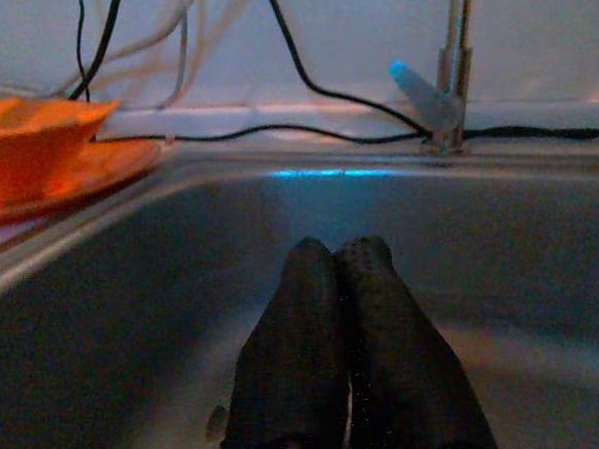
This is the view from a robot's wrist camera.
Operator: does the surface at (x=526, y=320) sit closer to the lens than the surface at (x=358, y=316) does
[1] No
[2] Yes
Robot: 1
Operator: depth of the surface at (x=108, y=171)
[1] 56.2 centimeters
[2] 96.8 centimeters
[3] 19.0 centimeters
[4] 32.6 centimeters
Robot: 4
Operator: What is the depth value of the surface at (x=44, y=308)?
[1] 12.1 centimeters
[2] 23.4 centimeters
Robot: 2
